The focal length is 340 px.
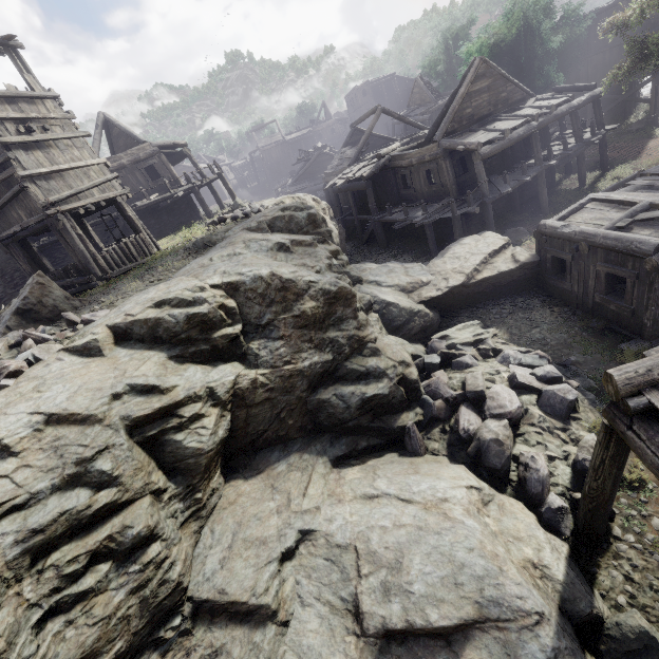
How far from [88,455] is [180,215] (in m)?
22.2

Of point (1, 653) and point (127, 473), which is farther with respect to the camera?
point (127, 473)

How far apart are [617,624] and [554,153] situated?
22994 millimetres

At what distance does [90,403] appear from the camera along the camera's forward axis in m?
5.76

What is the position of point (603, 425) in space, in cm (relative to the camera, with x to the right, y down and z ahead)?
(413, 144, 507)

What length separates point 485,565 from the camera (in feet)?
18.1

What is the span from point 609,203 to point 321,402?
1267cm

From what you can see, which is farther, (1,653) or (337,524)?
(337,524)

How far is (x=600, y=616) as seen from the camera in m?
5.50

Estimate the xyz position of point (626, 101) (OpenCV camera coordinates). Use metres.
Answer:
(27.12, -20.78, 30.45)

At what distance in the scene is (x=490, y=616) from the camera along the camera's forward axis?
5.13 meters

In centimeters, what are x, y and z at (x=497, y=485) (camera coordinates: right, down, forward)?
(387, 358, 778)

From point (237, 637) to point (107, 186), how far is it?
1578cm

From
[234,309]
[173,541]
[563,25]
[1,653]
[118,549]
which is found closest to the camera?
[1,653]

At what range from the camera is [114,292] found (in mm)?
10940

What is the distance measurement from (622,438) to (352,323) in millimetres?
6216

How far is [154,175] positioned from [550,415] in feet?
90.8

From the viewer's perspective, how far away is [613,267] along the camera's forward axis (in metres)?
10.4

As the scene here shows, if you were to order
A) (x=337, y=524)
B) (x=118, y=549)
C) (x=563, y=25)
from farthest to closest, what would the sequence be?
(x=563, y=25) > (x=337, y=524) > (x=118, y=549)

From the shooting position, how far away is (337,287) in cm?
916

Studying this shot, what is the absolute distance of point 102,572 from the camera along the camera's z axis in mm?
5030

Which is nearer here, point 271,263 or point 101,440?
point 101,440

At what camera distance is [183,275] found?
10012 mm
